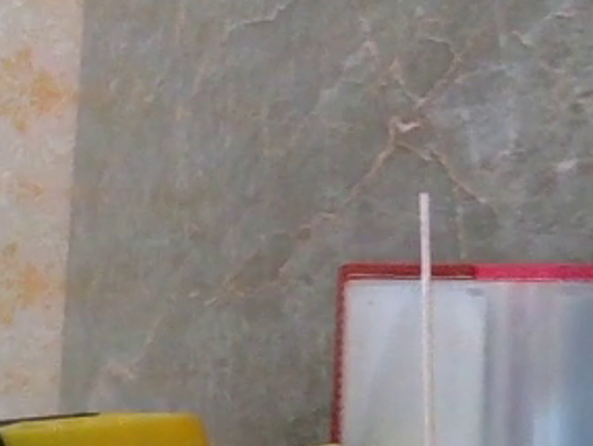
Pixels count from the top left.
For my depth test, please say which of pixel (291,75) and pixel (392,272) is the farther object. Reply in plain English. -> Of pixel (291,75) and pixel (392,272), the camera is farther from pixel (291,75).
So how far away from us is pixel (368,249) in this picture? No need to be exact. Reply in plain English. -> In this image, the depth of pixel (368,249) is roughly 9 in.
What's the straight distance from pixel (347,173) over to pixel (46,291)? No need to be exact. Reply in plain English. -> The actual distance between pixel (347,173) and pixel (46,291) is close to 18 in.
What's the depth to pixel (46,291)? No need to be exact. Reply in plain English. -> The distance from the camera to pixel (46,291) is 25 in.
